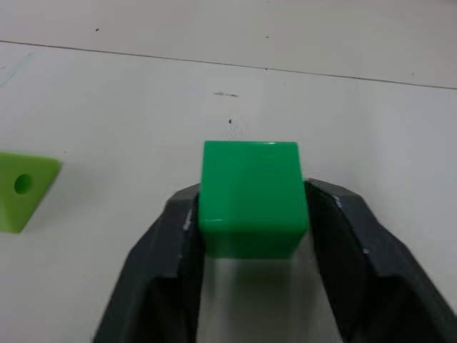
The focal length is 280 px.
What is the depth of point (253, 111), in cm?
13.1
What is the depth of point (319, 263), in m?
0.086
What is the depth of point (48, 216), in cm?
10.6
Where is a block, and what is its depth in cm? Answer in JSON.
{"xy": [253, 206], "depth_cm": 7.3}
